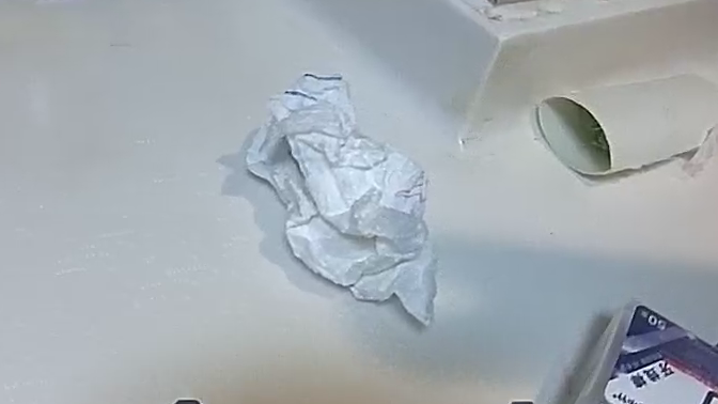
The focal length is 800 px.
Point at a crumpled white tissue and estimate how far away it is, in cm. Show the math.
Location: (348, 200)
Endpoints: (269, 112), (434, 299)
Size in pixels = sqrt((434 - 269)^2 + (299 - 112)^2) = 249 px
True size: about 8.5 cm
Depth = focal length * true size / size in pixels = 800 * 8.5 / 249 = 27.3 cm
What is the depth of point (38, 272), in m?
0.242
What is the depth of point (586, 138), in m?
0.359
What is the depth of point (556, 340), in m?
0.274
